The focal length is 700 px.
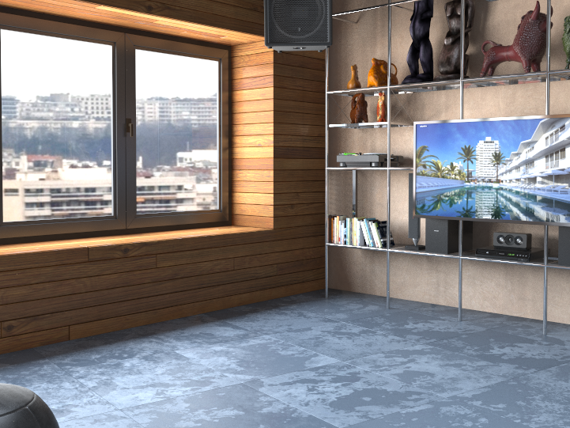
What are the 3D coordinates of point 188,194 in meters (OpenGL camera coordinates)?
(-0.73, 0.15, -5.28)

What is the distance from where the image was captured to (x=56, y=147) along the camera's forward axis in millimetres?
4469

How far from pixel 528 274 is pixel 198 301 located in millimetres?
2207

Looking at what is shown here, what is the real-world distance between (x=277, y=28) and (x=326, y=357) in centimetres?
222

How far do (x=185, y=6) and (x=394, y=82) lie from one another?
158 centimetres

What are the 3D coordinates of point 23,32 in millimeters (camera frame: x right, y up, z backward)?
(-1597, 1110, -4261)

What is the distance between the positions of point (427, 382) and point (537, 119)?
5.67 ft

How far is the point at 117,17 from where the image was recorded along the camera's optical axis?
447 centimetres

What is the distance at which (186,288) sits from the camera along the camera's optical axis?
4702 millimetres

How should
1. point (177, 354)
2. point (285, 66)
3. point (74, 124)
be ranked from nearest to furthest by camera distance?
point (177, 354) → point (74, 124) → point (285, 66)

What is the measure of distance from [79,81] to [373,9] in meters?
2.09

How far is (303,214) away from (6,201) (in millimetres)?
2237

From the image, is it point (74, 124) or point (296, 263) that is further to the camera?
point (296, 263)

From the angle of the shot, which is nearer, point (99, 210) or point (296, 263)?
point (99, 210)

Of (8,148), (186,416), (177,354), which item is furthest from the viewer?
(8,148)

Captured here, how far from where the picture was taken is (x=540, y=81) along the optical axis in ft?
14.7

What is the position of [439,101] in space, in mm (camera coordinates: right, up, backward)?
(1116, 808, -5009)

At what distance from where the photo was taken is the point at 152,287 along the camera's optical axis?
450 centimetres

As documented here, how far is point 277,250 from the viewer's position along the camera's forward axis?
5.33m

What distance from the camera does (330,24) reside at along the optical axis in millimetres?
4626

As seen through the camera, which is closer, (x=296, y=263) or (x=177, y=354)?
(x=177, y=354)

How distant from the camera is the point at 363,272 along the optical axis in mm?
5556

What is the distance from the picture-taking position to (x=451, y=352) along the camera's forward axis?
3803 mm
